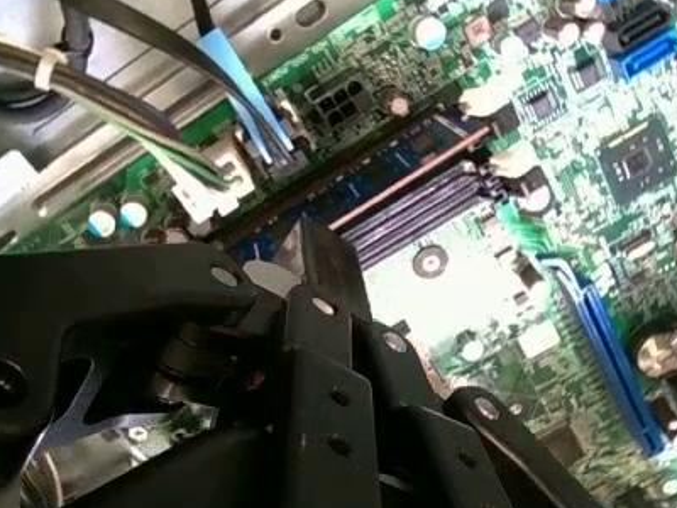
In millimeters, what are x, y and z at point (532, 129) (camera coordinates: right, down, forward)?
(59, -38, 210)

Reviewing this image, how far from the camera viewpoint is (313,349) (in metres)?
0.104

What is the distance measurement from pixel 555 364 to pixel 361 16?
145mm

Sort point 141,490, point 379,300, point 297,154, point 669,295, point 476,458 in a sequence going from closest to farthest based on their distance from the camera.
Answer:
point 141,490 → point 476,458 → point 297,154 → point 379,300 → point 669,295

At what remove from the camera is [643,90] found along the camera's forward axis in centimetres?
21.1

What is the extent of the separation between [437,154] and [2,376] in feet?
0.411

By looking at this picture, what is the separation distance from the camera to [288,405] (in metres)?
0.084

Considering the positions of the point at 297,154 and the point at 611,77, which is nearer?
the point at 297,154

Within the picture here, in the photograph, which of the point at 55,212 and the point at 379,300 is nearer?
the point at 55,212

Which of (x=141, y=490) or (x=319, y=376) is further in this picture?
(x=319, y=376)

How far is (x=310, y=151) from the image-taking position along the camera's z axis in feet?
0.606

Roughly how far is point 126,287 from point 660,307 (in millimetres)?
214

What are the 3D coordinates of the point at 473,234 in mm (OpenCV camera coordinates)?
(43, -6, 222)

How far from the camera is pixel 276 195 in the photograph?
0.658 feet

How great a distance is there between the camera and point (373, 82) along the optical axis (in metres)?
0.194

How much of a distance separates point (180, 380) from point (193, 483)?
32mm

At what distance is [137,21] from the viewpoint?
14.4 centimetres

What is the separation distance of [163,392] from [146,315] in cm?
1.7

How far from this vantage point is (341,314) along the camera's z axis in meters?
0.124

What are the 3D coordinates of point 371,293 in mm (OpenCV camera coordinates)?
(11, 13, 225)

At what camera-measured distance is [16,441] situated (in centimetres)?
6.3

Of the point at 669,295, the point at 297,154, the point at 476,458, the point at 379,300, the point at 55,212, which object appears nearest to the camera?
the point at 476,458

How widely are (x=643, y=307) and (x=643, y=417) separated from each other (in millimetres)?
43
